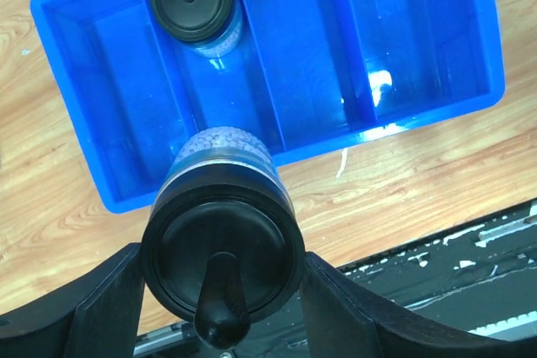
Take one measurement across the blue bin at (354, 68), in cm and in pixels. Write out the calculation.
Real size ≈ 35.2 cm
Opposite edges: (65, 103), (493, 103)
Size in pixels = 493 − 65 = 428 px
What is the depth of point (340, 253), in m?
0.421
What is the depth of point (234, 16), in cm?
28.7
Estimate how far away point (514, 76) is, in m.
0.357
